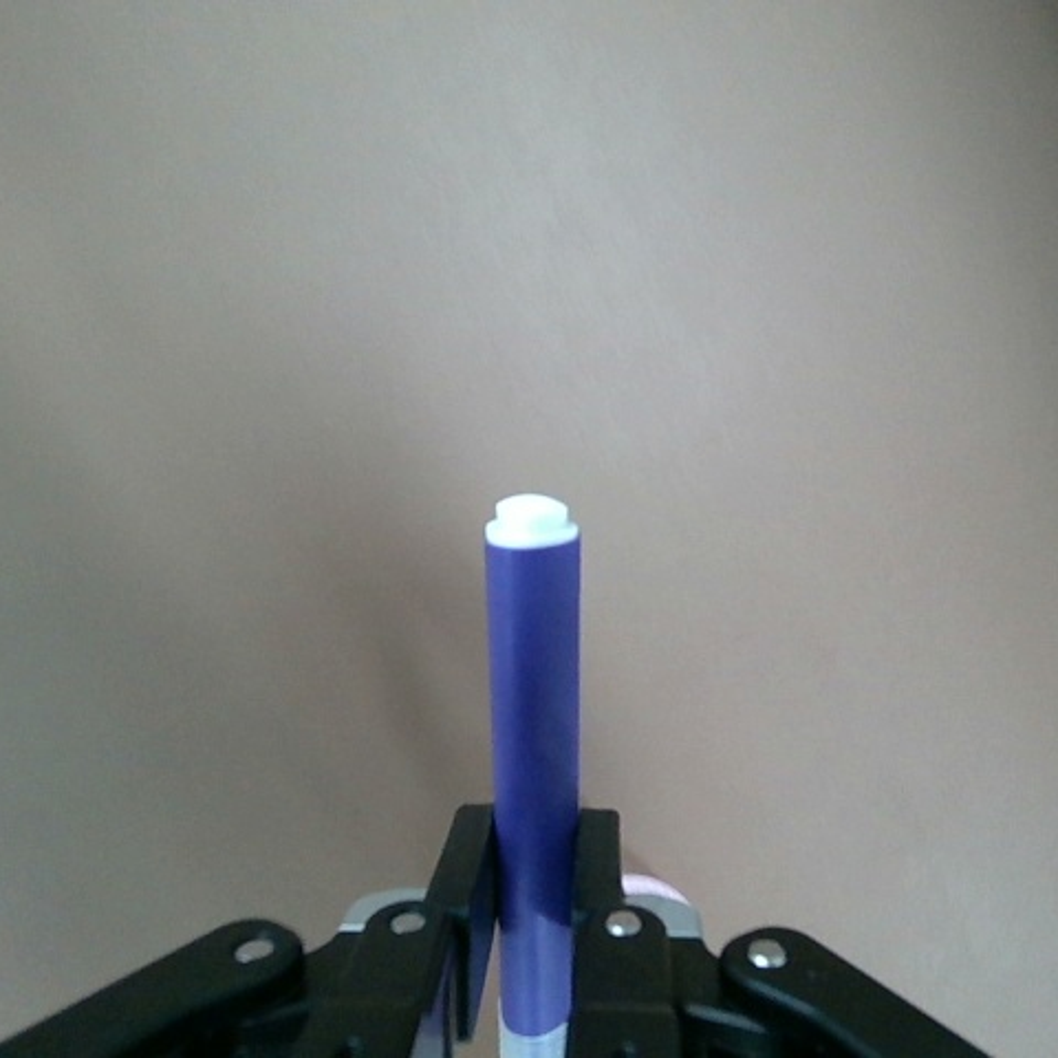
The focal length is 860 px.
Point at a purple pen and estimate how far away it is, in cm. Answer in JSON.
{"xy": [530, 541], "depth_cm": 13.4}
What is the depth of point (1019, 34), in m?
0.37
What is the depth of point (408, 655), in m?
0.40
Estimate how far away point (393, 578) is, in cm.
39.4
